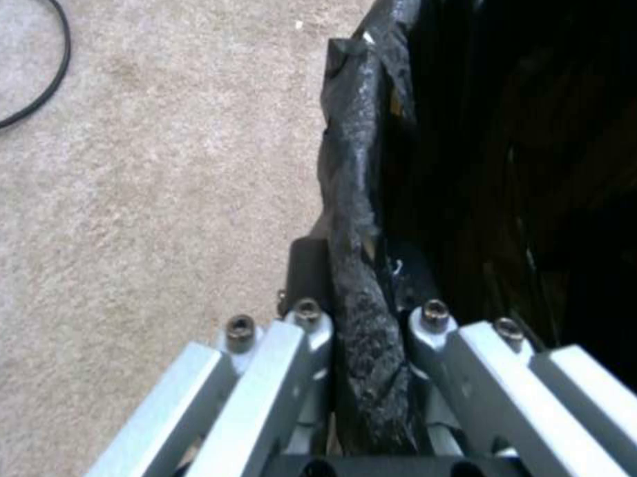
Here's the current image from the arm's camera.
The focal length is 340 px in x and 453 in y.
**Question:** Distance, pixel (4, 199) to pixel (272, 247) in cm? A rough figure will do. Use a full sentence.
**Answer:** The estimated distance from pixel (272, 247) to pixel (4, 199) is 29 cm.

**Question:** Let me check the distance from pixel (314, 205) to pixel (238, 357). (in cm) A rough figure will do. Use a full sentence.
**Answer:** A straight line from pixel (314, 205) to pixel (238, 357) would be 31 cm long.

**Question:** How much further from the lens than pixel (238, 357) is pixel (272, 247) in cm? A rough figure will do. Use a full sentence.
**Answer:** From the camera, pixel (272, 247) is more distant than pixel (238, 357) by 29 cm.

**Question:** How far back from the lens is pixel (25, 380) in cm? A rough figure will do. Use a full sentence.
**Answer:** Pixel (25, 380) appears at a camera distance of 31 cm.

